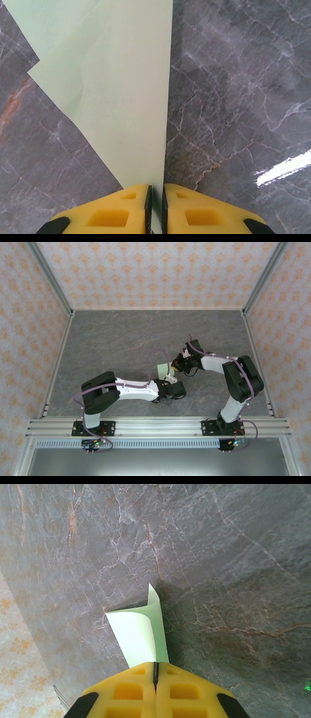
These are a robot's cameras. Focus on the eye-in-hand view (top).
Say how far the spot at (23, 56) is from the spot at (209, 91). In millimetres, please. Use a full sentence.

Between the spot at (23, 56) and the spot at (209, 91), the distance is 83 millimetres.

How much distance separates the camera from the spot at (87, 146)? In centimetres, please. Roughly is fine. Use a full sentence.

In this image, the depth of the spot at (87, 146) is roughly 10 centimetres.

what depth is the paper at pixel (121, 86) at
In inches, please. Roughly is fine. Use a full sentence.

The camera sees the paper at pixel (121, 86) at a depth of 4 inches.

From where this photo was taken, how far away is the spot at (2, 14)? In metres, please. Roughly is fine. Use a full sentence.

Along the camera's viewing axis, the spot at (2, 14) is 0.10 metres out.

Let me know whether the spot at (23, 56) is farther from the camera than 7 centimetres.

Yes

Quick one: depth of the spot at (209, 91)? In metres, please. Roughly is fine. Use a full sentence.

The z-distance from the camera to the spot at (209, 91) is 0.09 metres.

